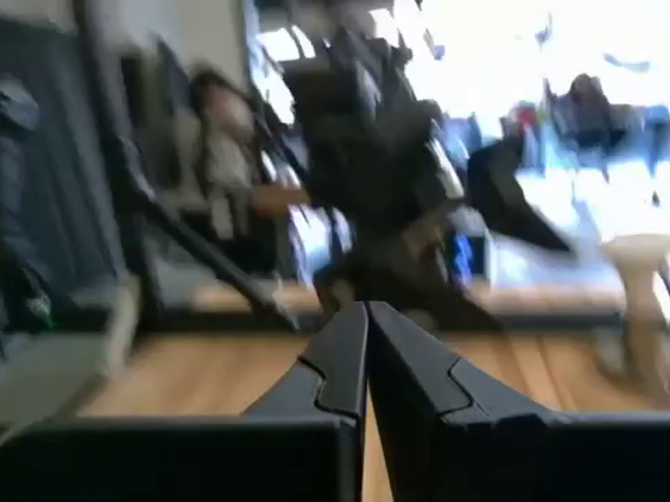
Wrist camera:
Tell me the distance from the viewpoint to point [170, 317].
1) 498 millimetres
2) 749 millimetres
2
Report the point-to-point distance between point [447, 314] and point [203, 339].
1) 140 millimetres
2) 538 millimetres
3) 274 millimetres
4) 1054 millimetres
2
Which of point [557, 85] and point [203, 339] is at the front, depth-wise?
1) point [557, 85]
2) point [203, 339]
2
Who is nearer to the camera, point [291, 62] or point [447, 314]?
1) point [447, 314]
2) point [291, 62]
1
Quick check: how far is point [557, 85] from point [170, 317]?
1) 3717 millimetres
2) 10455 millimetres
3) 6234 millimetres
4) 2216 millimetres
1
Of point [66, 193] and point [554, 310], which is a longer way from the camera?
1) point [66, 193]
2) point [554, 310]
1
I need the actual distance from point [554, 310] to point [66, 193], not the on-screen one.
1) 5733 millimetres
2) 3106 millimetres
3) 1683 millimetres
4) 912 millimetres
2
